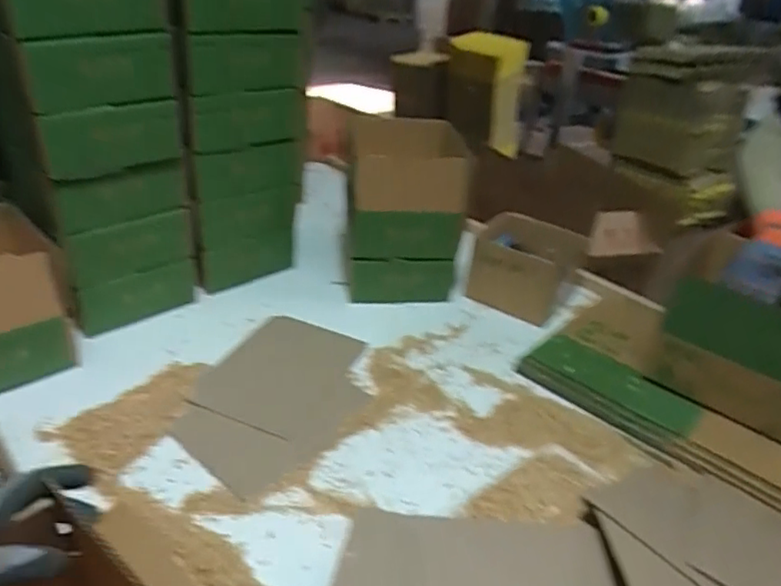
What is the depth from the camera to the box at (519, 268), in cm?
110.1
